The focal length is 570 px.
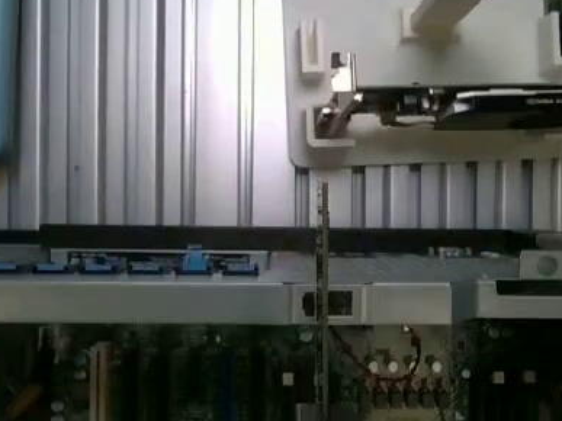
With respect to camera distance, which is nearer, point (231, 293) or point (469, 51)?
point (231, 293)

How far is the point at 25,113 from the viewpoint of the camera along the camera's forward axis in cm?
39.1

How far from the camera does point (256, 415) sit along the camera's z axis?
378 mm

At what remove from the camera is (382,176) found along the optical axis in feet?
1.31

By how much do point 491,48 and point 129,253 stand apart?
283 millimetres

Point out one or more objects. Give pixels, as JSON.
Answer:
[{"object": "ram", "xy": [321, 289]}]

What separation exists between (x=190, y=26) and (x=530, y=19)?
0.774 feet

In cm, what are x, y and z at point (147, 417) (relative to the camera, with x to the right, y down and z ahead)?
(-8.8, 13.6, 37.5)

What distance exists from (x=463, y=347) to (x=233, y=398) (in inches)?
6.20

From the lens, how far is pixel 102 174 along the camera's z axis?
15.43 inches

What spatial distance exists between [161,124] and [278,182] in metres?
0.09

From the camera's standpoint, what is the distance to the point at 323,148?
0.39 meters

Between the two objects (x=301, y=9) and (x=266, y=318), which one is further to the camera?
(x=301, y=9)

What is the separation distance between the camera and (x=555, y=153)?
0.40m

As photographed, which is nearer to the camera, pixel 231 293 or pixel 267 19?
pixel 231 293

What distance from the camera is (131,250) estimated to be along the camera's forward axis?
0.38m

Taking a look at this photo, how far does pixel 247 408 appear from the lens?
37.8cm

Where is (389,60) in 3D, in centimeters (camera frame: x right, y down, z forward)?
(7.5, -10.3, 39.0)
